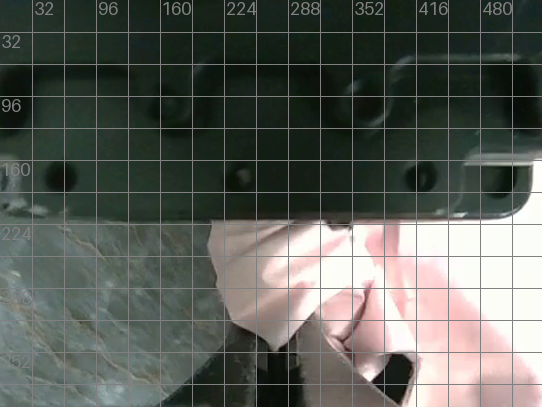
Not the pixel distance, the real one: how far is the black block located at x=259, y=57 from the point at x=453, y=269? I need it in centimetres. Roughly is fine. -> 18 cm
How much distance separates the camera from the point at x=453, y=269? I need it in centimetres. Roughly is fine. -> 21 cm
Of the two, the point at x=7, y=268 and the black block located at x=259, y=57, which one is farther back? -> the point at x=7, y=268
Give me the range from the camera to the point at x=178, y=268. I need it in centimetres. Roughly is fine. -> 16 cm
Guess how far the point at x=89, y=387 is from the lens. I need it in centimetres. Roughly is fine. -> 14 cm
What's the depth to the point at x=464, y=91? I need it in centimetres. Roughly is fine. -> 6 cm
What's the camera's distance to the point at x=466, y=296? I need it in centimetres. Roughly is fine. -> 21 cm
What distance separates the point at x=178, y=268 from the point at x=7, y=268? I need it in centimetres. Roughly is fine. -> 5 cm
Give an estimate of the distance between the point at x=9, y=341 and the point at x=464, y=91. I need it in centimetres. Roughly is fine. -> 12 cm
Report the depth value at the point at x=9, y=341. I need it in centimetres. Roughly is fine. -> 13 cm
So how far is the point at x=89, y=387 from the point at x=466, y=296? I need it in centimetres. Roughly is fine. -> 15 cm
